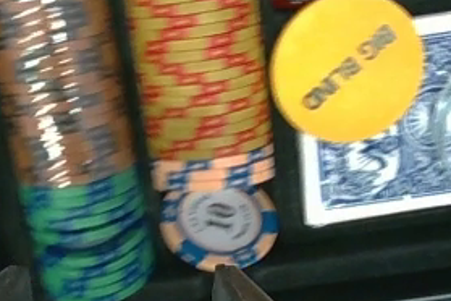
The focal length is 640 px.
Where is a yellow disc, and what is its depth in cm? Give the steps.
Position in the image: (346, 67)
Edge pixels: (270, 67), (422, 67)
Apparent size = 422 − 270 = 152 px
Physical size ≈ 4.8 cm
Distance from the camera = focal length × physical size ÷ apparent size = 640 × 4.8 ÷ 152 = 20.2 cm
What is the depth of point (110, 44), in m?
0.196
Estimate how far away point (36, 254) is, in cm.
21.7
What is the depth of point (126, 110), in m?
0.205
